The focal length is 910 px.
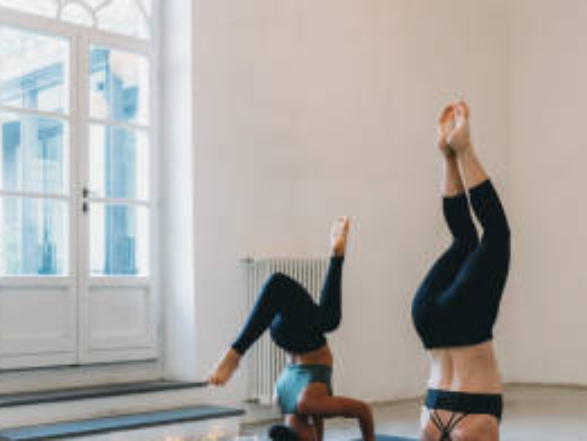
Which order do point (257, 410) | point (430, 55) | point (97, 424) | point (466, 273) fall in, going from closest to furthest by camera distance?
point (466, 273) → point (97, 424) → point (257, 410) → point (430, 55)

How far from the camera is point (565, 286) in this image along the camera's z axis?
27.7 feet

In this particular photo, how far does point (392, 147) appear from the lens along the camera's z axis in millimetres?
7550

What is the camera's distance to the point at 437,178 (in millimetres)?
7933

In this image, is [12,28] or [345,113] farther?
[345,113]

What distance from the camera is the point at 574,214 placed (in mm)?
8418

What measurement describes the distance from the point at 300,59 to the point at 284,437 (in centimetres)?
334

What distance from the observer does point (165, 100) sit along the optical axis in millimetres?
6325

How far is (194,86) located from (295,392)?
2506mm

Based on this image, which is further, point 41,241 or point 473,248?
point 41,241

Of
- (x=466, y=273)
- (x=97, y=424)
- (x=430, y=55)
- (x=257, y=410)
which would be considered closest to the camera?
(x=466, y=273)

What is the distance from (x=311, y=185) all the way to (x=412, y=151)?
1276 millimetres

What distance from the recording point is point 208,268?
6.12 m

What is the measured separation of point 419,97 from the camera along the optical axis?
7838 mm

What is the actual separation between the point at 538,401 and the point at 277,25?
3.58m

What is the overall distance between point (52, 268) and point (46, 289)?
0.46 ft

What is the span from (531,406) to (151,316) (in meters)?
3.01

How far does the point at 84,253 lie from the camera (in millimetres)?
5791

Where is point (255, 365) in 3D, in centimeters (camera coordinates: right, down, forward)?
(-26, 99, 620)

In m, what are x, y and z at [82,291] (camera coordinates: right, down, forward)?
(-1.33, 0.45, 5.76)

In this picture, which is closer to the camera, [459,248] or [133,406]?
[459,248]

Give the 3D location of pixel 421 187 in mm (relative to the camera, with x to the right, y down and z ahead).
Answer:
(1099, -275, 7799)

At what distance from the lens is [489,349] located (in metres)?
3.45
